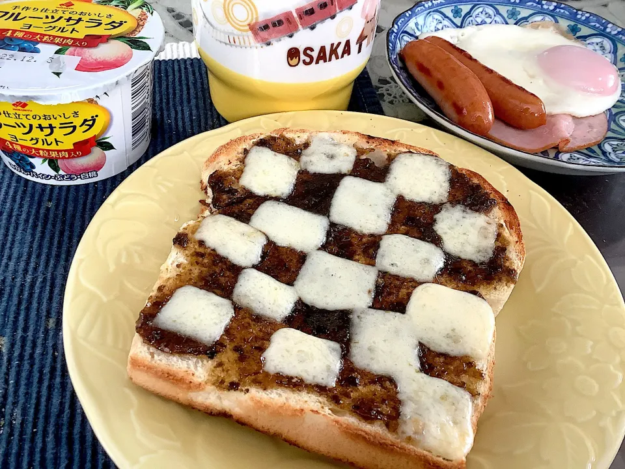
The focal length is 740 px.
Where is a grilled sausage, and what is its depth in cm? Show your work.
Pixel: (500, 90)
Opposite edges: (428, 36), (543, 124)
Span in the image = √((543 − 428)² + (124 − 36)²) = 145 px
True span ≈ 7.1 cm
Distance from the camera = focal length × true span ÷ span in the image = 740 × 7.1 ÷ 145 = 36.2 cm
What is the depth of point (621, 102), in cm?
40.6
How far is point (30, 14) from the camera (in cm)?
31.7
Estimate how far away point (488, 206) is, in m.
0.303
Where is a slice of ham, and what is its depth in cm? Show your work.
Pixel: (553, 133)
Opposite edges: (489, 138), (607, 129)
Span in the image = √((607 − 489)² + (138 − 129)²) = 118 px
True span ≈ 5.9 cm
Distance from the camera = focal length × true span ÷ span in the image = 740 × 5.9 ÷ 118 = 37.0 cm
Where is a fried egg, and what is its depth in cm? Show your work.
Pixel: (543, 65)
Opposite edges: (422, 34), (618, 96)
Span in the image = √((618 − 422)² + (96 − 34)²) = 206 px
True span ≈ 11.2 cm
Distance from the camera = focal length × true span ÷ span in the image = 740 × 11.2 ÷ 206 = 40.2 cm
